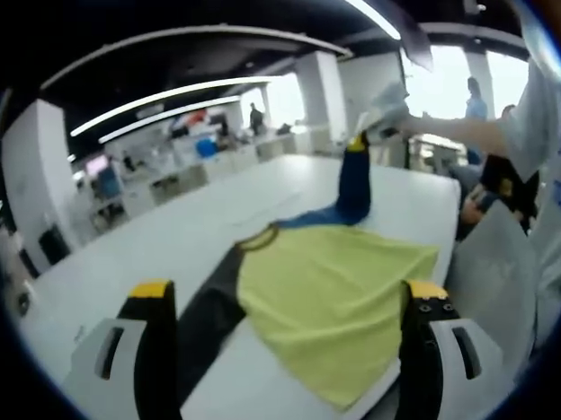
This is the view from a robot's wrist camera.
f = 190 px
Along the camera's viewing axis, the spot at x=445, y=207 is 0.437 m out.
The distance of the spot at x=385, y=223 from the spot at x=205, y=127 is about 6.363 m.
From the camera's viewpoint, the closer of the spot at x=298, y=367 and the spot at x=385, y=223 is the spot at x=298, y=367.
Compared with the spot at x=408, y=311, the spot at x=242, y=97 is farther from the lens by 5.648 m.
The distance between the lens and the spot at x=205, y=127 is 5.518 m.
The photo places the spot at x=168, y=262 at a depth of 0.475 m.
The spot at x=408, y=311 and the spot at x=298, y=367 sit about 0.215 m from each other.
